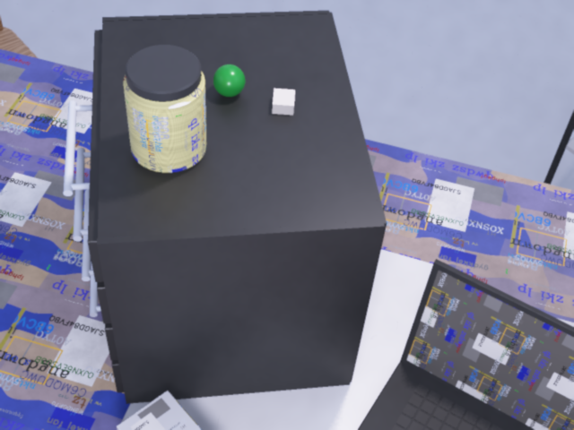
camera depth of the block near (283, 101) = 41.7 inches
sensor-to-jar near (166, 107) distance = 35.8 inches
lens-to-ball near (229, 81) distance = 41.4 inches
range to point (348, 296) = 41.4 inches
larger camera distance point (335, 148) or point (492, 141) = point (492, 141)
